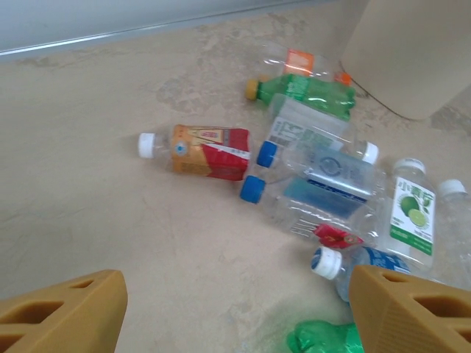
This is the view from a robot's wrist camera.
Question: If the arm must grab whichever item is horizontally nearer the left edge of the image, which does it take, the red-labelled bottle seen at (199, 151) or the green bottle seen at (309, 92)?
A. the green bottle
B. the red-labelled bottle
Answer: B

Question: If the gripper needs to retreat from the green bottle seen at (309, 92), does it go right or left from the camera's viewpoint?
A. right
B. left
Answer: B

Question: If the photo is cropped starting at the lower edge, would the green bottle seen at (309, 92) be removed before the red-labelled bottle seen at (199, 151)?
A. no
B. yes
Answer: A

